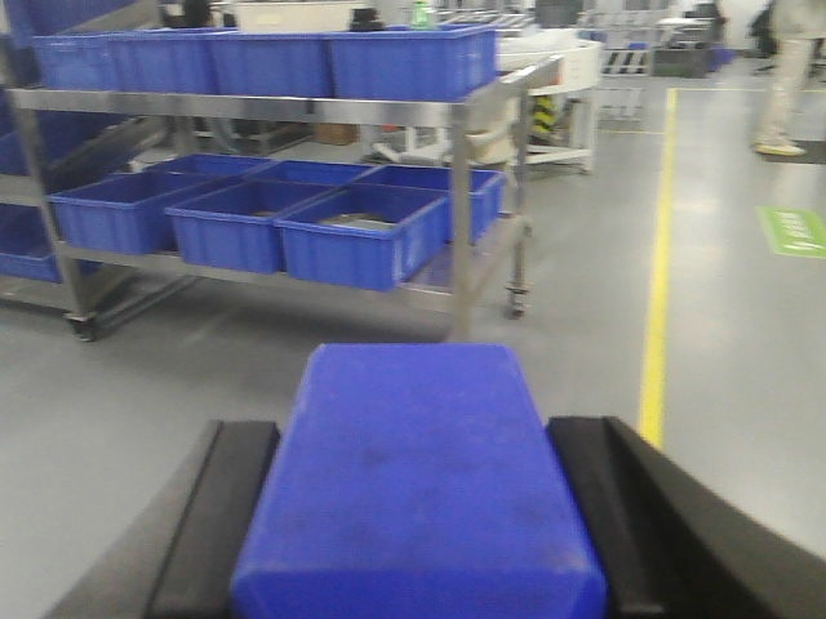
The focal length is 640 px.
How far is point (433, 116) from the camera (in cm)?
144.3
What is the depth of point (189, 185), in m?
2.214
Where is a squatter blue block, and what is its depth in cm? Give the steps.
Position in the image: (417, 502)
Opposite edges: (266, 481), (565, 481)
Span in pixels = 565 − 266 = 299 px
Physical span ≈ 4.1 cm
Depth = focal length × physical span ÷ span in pixels = 640 × 4.1 ÷ 299 = 8.8 cm
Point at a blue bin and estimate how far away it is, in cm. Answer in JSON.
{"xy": [331, 254], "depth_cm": 163.2}
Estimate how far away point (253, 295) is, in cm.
256.8
